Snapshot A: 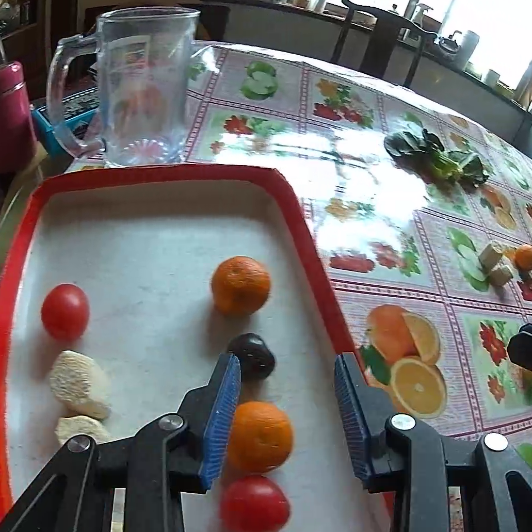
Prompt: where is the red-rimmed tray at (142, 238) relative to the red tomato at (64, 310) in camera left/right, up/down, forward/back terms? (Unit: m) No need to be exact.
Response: right by 0.02; up by 0.05; forward by 0.07

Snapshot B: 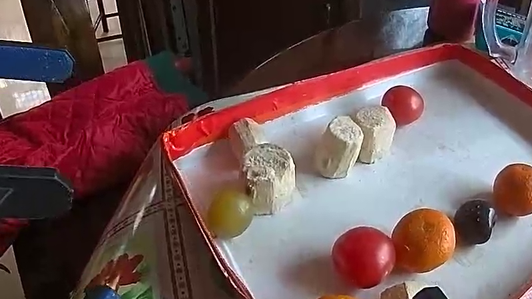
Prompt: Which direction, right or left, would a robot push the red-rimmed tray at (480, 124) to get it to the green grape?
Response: left

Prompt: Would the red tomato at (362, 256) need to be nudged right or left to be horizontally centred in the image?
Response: left

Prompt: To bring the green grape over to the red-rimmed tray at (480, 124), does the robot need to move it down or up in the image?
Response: up

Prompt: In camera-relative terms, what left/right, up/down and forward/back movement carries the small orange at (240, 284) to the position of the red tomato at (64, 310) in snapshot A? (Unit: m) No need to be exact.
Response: left by 0.10; down by 0.01; back by 0.03

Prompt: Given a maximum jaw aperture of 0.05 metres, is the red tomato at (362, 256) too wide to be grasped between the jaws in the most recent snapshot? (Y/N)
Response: N.

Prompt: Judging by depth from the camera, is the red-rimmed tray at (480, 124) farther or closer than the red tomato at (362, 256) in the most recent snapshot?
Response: farther

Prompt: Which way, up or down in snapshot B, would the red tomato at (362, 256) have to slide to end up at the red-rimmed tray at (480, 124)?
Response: up

